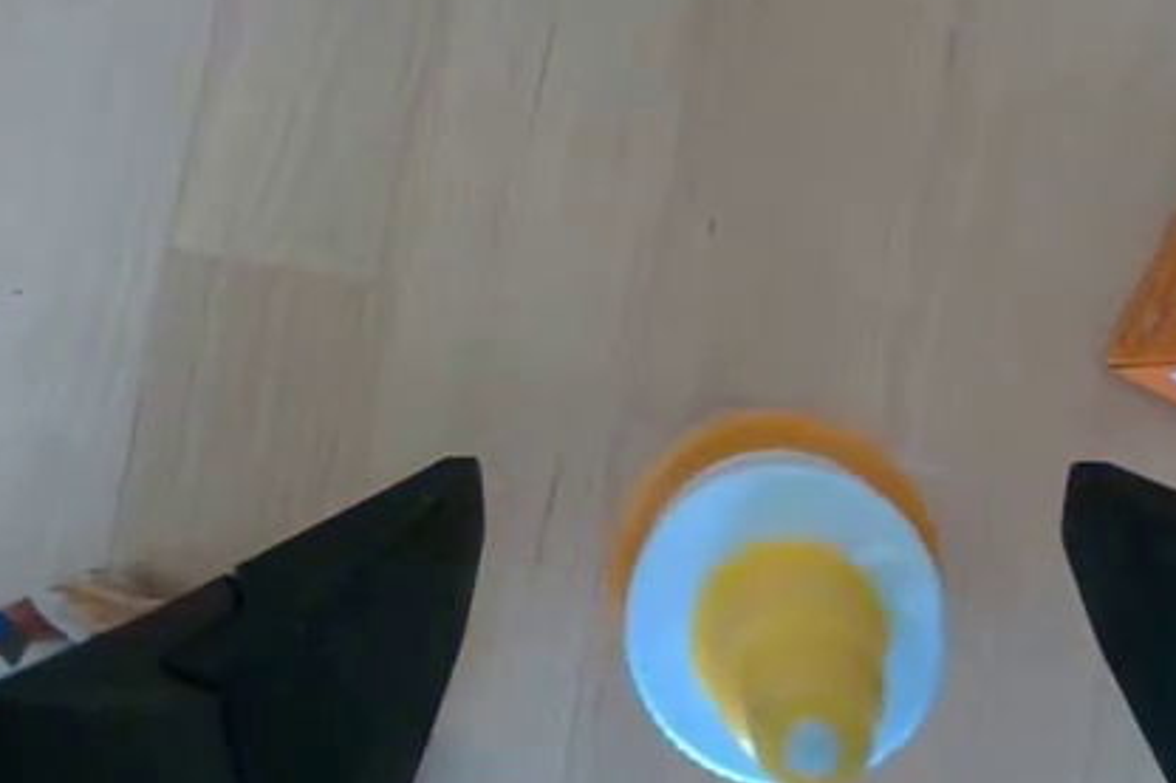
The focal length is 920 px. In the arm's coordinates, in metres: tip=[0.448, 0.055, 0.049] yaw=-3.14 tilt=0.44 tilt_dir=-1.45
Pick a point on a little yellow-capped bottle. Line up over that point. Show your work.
Little yellow-capped bottle: at (784, 603)
Spot straight below the gripper: (785, 500)
Gap right in the picture ≈ -0.001 m
Gap up in the picture ≈ -0.005 m
Picture right, in the arm's axes = (cos(yaw), sin(yaw)) = (cos(-3.14), sin(-3.14)) = (-1.000, -0.002)
Picture up, in the arm's axes = (-sin(yaw), cos(yaw)) = (0.002, -1.000)
Move = gap right * picture right + gap up * picture up = -0.001 * (-1.000, -0.002) + (-0.005) * (0.002, -1.000) = (0.001, 0.005) m
Target = tip + move = (0.448, 0.055) + (0.001, 0.005) = (0.449, 0.060) m
Distance to move = sqrt(0.001^2 + 0.005^2) = 0.005 m
Lined up before the move (within 0.02 m)? 0.005 < 0.02, so yes
